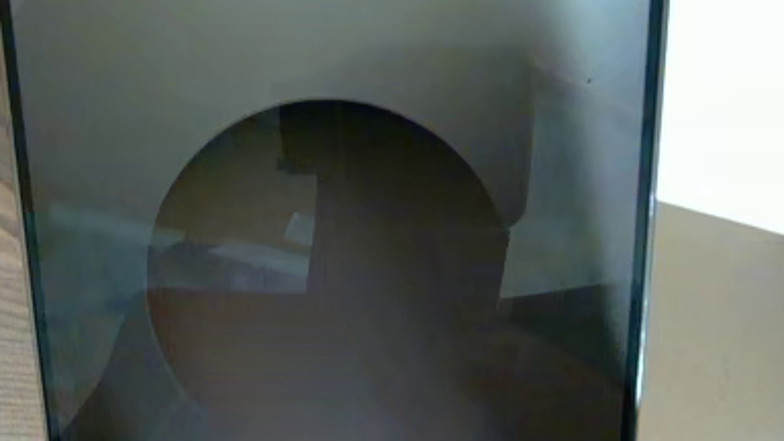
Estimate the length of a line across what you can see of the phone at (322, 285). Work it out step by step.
Physical size ≈ 8.0 cm
Opposite edges: (31, 285), (644, 285)
Size in the image = 644 − 31 = 613 px
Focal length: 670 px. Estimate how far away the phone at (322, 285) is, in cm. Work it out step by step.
Distance = focal length × physical size / size in the image = 670 × 8.0 / 613 = 8.7 cm
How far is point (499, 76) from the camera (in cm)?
8.2
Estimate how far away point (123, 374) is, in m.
0.089
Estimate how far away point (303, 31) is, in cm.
8.1
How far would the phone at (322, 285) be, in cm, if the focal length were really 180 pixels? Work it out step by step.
Distance = focal length × physical size / size in the image = 180 × 8.0 / 613 = 2.3 cm
